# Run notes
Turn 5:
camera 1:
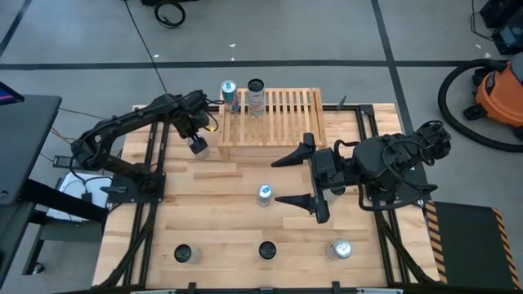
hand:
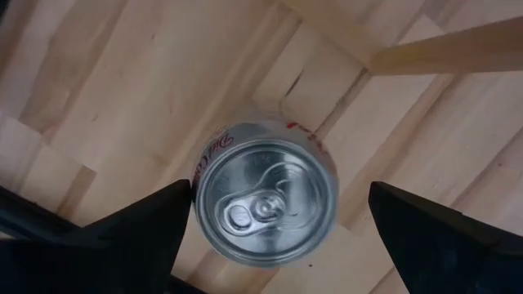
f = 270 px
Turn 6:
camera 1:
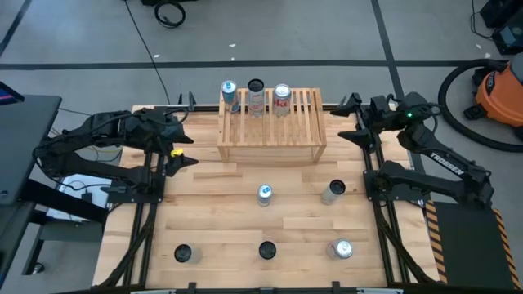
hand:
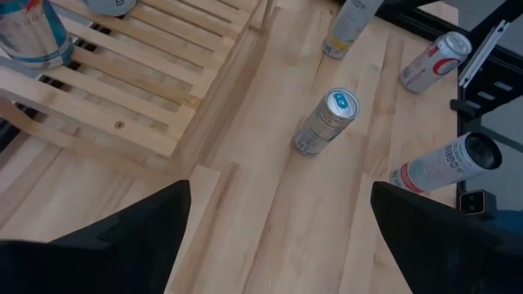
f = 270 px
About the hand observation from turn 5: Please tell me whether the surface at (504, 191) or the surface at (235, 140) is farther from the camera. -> the surface at (504, 191)
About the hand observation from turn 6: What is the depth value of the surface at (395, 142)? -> approximately 53 centimetres
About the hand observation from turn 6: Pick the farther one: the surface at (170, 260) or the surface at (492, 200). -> the surface at (492, 200)
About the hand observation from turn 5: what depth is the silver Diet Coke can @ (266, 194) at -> approximately 9 centimetres
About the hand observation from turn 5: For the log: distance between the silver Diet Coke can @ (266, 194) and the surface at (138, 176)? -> approximately 16 centimetres
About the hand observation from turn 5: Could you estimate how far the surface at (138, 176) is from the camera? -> approximately 22 centimetres
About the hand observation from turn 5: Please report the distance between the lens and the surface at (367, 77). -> approximately 21 centimetres
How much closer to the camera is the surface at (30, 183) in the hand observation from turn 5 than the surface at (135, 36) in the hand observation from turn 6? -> 7 centimetres
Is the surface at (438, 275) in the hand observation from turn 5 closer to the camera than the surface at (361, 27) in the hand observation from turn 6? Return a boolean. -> true
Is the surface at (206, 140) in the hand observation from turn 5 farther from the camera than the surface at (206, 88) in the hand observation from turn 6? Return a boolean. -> false
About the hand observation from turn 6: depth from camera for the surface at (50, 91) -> approximately 24 centimetres
